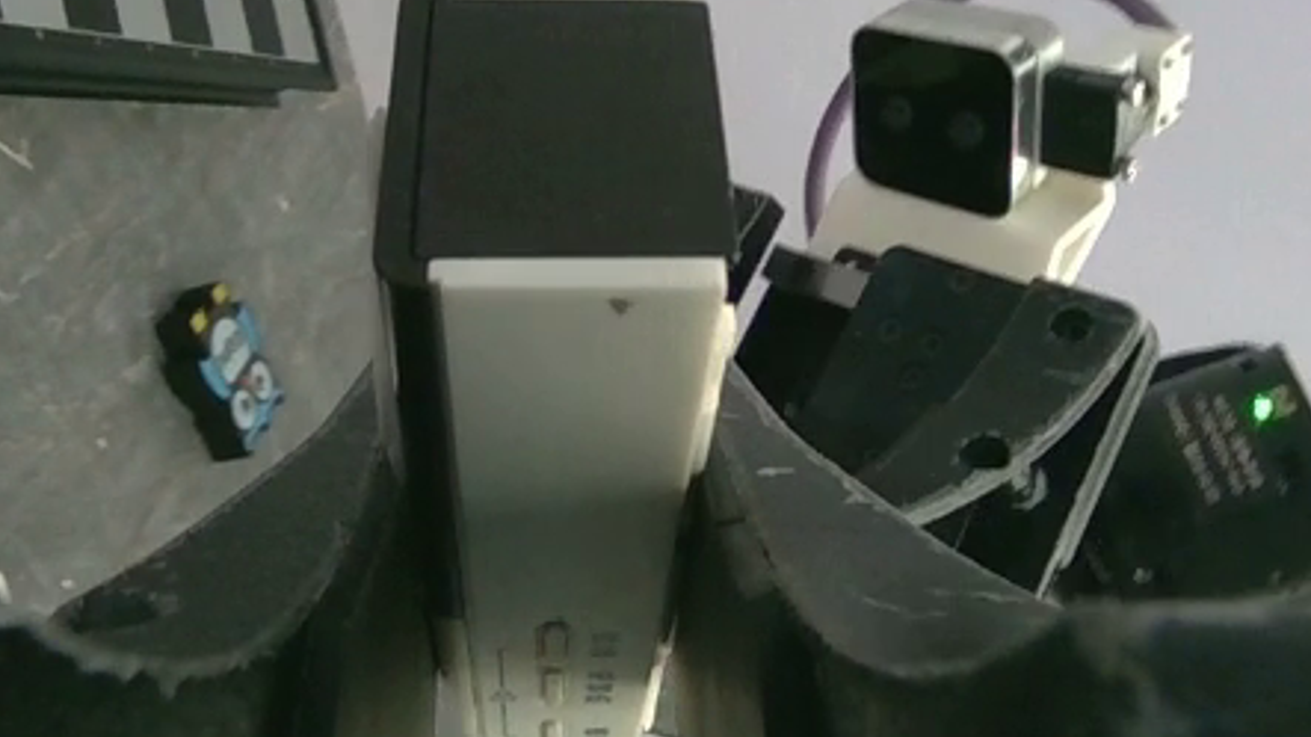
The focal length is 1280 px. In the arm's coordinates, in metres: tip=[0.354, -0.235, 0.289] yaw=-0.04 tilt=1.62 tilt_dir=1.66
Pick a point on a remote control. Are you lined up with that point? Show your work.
Remote control: pixel (560, 368)
Where the gripper would land, going straight down: left of the picture
Offset right in the picture ≈ -0.041 m (as if seen from straight overhead; perspective puts the point's pixel right of the landing spot)
Offset up in the picture ≈ -0.039 m
Picture right, in the arm's axes = (cos(yaw), sin(yaw)) = (cos(-0.04), sin(-0.04)) = (0.999, -0.040)
Picture up, in the arm's axes = (-sin(yaw), cos(yaw)) = (0.040, 0.999)
Move = offset right · picture right + offset up · picture up = -0.041 · (0.999, -0.040) + (-0.039) · (0.040, 0.999) = (-0.043, -0.037) m
Goal = tip + move = (0.354, -0.235) + (-0.043, -0.037) = (0.311, -0.272) m
Distance to move = √((-0.043)² + (-0.037)²) = 0.057 m
Lined up (within 0.02 m)? 0.057 ≥ 0.02, so no
